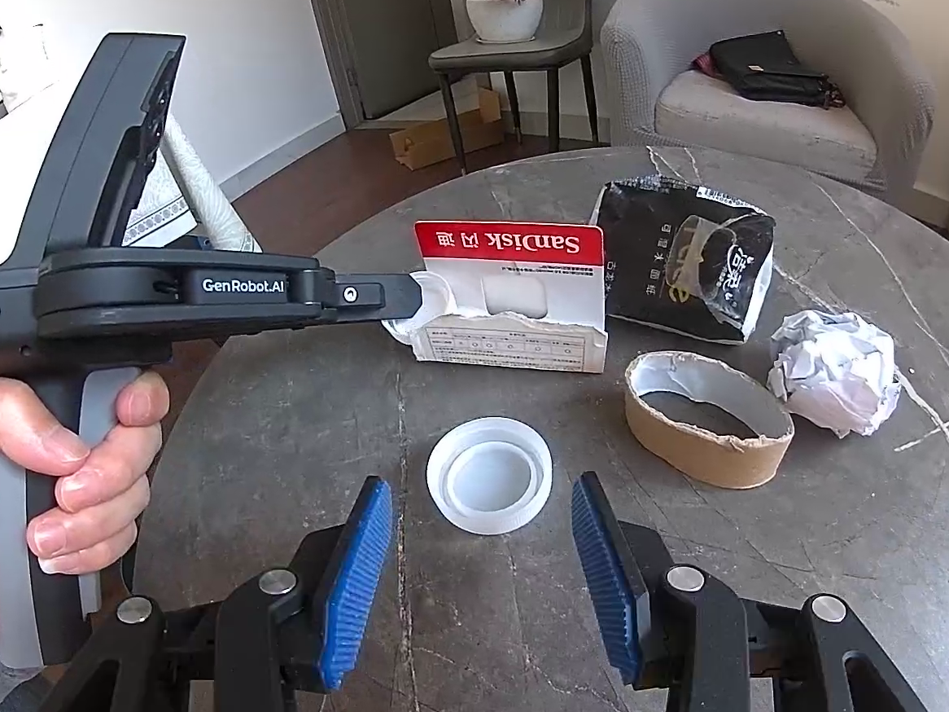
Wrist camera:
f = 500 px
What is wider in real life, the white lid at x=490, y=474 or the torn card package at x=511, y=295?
torn card package
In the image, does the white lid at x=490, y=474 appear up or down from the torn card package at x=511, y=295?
down
